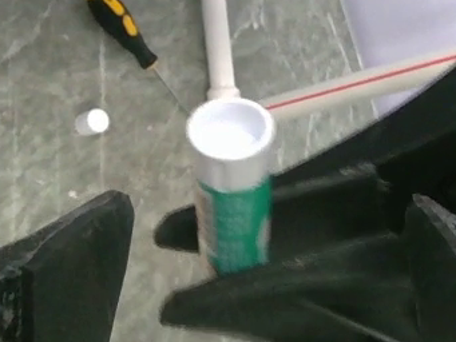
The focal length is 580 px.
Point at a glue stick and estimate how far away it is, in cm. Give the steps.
Pixel: (232, 193)
Endpoints: (199, 188), (271, 179)
Size in pixels = √((271 - 199)² + (188 - 179)²) = 73 px
Actual size ≈ 1.7 cm
Depth = focal length × actual size / size in pixels = 580 × 1.7 / 73 = 13.5 cm
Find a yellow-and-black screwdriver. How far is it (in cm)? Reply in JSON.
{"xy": [119, 27], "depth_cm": 50.3}
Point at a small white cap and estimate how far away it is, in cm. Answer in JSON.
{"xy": [90, 123], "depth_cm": 46.6}
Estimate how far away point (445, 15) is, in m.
0.80
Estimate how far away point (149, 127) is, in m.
0.53
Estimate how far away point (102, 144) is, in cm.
49.3
